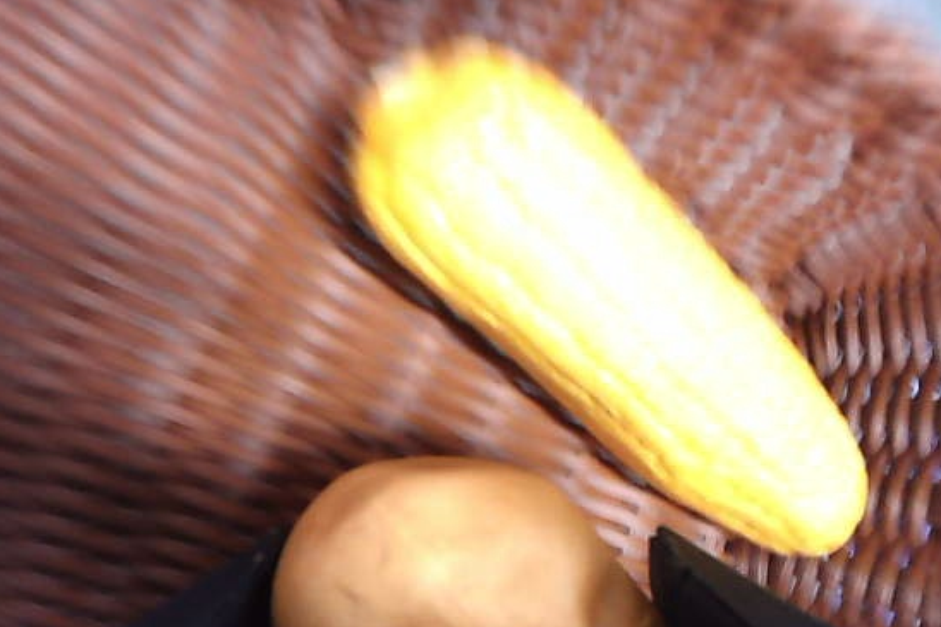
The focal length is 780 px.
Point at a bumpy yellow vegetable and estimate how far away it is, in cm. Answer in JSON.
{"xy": [495, 182], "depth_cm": 14.3}
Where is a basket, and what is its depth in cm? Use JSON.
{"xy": [167, 332], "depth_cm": 16.0}
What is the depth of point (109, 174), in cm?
15.5
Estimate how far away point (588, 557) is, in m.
0.114
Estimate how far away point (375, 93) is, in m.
0.165
